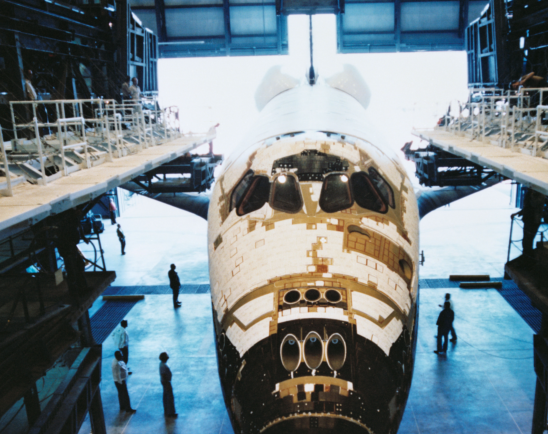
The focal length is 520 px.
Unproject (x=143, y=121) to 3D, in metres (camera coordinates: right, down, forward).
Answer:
(-4.09, -3.00, 16.87)

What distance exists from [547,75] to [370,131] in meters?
14.9

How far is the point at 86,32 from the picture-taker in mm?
21891

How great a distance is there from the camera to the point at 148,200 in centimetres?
3991

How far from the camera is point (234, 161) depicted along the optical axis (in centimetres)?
848

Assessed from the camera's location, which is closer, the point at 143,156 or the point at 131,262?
the point at 143,156

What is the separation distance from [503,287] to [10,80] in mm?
18303

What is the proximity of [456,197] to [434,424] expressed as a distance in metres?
9.16

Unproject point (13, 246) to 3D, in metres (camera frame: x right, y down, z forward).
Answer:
(-7.78, 0.92, 16.07)

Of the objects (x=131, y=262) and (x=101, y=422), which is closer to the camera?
(x=101, y=422)

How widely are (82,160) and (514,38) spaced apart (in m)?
20.2

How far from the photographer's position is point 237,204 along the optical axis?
6771 mm

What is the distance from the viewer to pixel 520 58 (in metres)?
23.5

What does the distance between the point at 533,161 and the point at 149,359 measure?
10.9m

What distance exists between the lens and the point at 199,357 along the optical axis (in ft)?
47.0

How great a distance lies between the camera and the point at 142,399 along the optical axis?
1226cm

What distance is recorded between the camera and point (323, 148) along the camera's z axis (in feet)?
23.4

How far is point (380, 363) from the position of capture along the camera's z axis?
4.78 meters

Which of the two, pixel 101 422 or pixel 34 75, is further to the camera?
pixel 34 75

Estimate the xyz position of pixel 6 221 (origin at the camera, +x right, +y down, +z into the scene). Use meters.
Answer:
(-3.13, 0.07, 6.34)

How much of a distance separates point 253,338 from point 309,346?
606mm

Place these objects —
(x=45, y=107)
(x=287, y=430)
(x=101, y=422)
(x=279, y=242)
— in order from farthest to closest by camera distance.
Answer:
(x=45, y=107) > (x=101, y=422) > (x=279, y=242) > (x=287, y=430)

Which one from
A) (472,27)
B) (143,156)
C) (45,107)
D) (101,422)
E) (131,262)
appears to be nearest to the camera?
(101,422)
